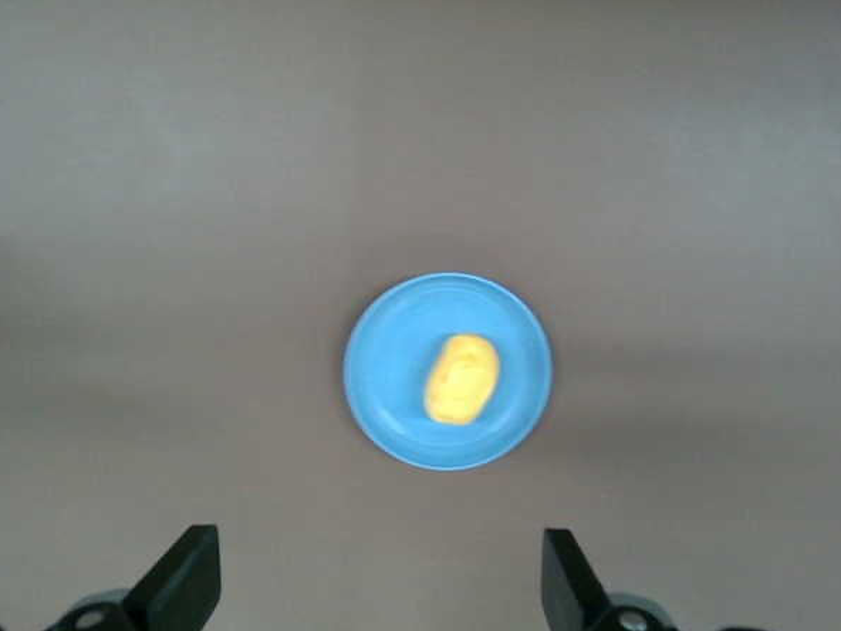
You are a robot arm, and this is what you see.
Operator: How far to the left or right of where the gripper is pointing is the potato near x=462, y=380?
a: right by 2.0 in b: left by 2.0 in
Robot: a
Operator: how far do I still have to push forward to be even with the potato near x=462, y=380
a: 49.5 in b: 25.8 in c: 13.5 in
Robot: c
